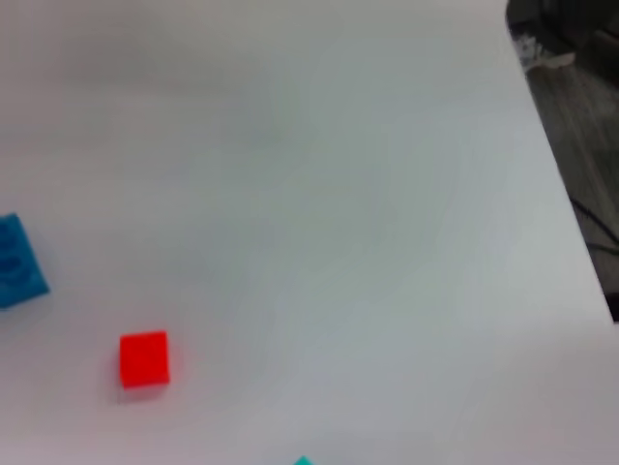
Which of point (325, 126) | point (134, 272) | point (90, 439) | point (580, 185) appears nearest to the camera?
point (90, 439)

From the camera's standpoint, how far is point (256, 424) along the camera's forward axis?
20.3 centimetres

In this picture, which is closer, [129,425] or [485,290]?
[129,425]

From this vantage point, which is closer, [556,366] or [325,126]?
[556,366]

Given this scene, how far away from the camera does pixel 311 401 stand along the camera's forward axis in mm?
209

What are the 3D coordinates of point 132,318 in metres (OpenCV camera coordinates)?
(-0.062, 0.030, 0.217)

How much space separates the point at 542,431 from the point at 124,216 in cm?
17.8

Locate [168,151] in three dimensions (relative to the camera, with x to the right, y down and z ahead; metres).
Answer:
(-0.059, -0.037, 0.258)

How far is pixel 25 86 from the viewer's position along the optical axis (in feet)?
0.87

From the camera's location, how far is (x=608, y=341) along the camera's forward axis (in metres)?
0.24

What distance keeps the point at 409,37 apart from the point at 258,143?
11.1cm

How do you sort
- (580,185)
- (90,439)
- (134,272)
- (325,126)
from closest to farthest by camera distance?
(90,439)
(134,272)
(325,126)
(580,185)

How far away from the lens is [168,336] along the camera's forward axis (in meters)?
0.21

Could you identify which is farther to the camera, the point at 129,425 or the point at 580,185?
the point at 580,185

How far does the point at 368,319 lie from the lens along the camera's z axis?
8.99 inches

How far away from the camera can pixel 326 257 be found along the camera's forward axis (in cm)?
24.0

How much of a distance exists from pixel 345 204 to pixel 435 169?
0.159ft

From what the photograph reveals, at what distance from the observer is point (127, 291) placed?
8.74 inches

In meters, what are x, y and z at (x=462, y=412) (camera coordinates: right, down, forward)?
(0.058, 0.063, 0.214)

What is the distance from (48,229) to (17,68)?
0.09 metres

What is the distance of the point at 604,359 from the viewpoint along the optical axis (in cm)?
23.2

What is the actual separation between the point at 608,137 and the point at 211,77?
1433 millimetres

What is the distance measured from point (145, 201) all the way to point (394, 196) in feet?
0.35
